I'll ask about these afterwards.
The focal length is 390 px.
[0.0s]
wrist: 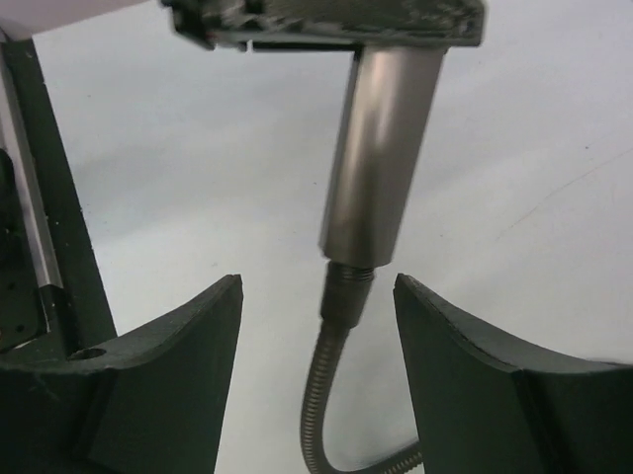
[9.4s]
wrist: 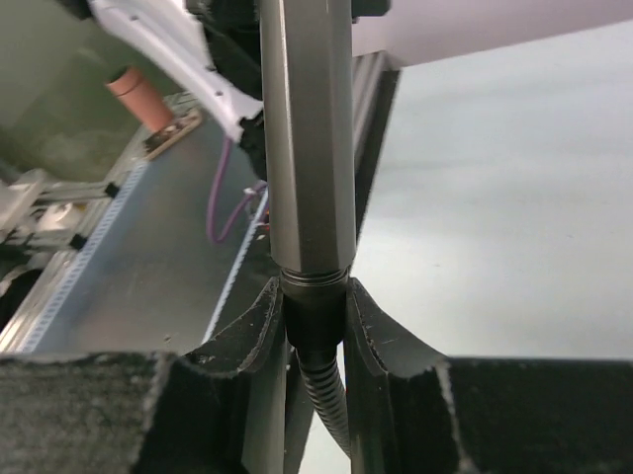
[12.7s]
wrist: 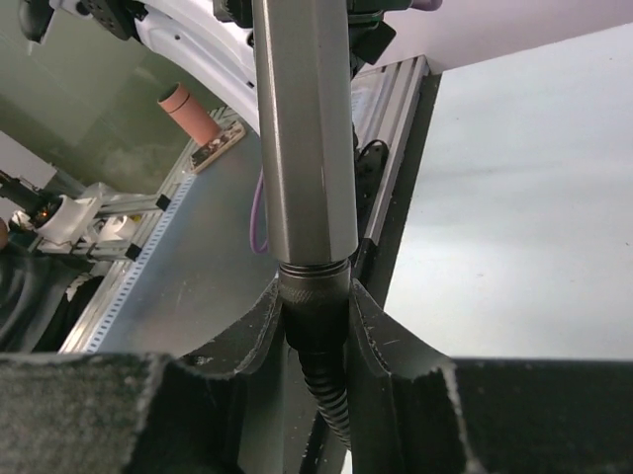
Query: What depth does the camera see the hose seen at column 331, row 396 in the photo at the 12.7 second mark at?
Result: around 0.128m
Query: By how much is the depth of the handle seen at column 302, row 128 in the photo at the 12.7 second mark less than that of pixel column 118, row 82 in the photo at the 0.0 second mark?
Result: 0.321m
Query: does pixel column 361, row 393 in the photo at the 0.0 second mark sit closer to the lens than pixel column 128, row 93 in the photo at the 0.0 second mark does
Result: yes
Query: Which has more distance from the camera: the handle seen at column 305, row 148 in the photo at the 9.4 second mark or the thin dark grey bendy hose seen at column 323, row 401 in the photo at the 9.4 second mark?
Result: the thin dark grey bendy hose
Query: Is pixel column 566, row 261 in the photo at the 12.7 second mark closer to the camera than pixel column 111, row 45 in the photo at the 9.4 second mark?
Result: yes
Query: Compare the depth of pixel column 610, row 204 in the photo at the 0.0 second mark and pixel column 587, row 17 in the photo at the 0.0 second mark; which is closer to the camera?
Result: pixel column 610, row 204 in the photo at the 0.0 second mark
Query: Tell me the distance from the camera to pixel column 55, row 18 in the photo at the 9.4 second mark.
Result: around 1.683m
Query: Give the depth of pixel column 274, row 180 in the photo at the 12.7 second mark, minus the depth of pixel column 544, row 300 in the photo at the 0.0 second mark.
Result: -0.234m
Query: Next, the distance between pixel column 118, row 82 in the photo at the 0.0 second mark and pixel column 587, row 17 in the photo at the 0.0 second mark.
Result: around 0.565m
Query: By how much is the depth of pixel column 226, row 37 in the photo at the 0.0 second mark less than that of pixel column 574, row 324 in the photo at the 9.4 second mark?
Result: 0.198m
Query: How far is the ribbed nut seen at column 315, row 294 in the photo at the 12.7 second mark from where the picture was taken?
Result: around 0.116m
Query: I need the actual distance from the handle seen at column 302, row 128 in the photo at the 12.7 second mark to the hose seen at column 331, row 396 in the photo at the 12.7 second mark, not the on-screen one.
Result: around 0.086m
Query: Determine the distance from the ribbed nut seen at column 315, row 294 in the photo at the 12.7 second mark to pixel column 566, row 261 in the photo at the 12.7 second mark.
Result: around 0.328m
